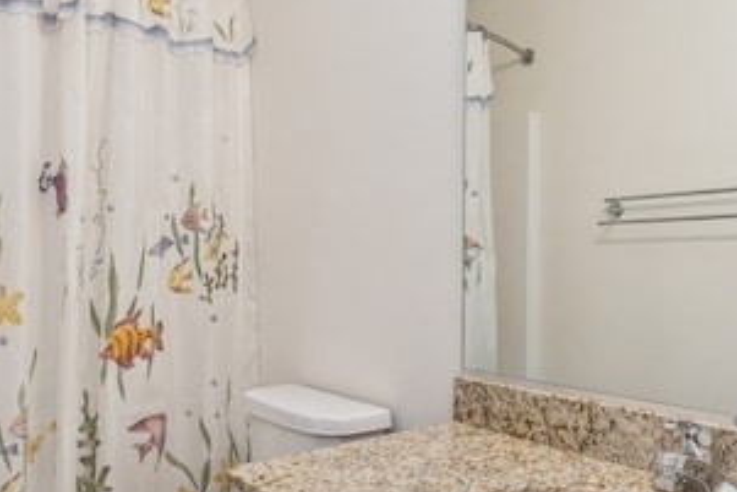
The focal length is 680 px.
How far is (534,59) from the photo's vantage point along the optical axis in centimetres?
137

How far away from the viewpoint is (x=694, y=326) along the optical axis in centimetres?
114

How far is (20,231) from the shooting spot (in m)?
1.71

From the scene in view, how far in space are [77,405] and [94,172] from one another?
628 millimetres

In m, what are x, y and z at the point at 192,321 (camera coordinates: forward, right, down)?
(2.02, -0.53, 0.23)

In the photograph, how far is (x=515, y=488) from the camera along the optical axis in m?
1.03

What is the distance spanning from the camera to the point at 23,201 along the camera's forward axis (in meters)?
1.72

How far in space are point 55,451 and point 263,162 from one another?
1.02 m

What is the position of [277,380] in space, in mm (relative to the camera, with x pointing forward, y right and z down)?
(2074, -278, 417)

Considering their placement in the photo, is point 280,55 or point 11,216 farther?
point 280,55

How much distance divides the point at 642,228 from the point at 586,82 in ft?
1.00

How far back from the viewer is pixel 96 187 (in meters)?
1.87

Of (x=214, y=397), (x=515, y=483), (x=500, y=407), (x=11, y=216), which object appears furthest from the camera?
(x=214, y=397)

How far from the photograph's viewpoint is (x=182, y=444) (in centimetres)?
199

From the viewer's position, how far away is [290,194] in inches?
79.5

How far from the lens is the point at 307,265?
6.37 ft

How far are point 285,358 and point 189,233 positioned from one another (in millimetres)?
471

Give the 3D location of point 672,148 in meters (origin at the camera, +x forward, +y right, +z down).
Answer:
(1.18, 0.53, -0.17)

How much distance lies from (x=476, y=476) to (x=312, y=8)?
137 cm

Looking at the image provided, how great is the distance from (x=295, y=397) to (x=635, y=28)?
117 cm

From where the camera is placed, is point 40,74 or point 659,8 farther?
point 40,74

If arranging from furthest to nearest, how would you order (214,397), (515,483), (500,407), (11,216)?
(214,397), (11,216), (500,407), (515,483)

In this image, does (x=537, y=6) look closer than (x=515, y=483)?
No
